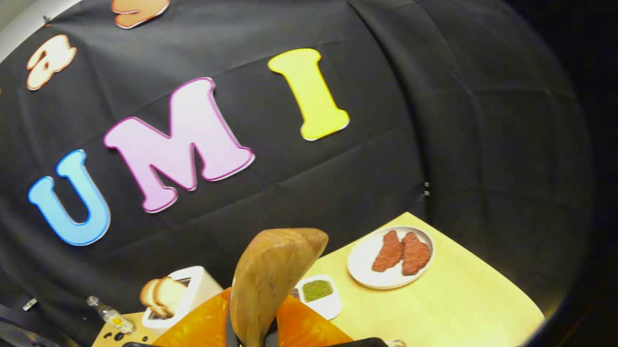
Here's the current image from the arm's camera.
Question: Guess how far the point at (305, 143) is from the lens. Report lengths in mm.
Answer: 686 mm

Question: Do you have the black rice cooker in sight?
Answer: no

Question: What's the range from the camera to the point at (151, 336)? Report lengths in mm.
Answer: 385 mm

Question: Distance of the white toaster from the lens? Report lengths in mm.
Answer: 388 mm

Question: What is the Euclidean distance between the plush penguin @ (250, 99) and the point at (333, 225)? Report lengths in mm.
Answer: plush penguin not visible

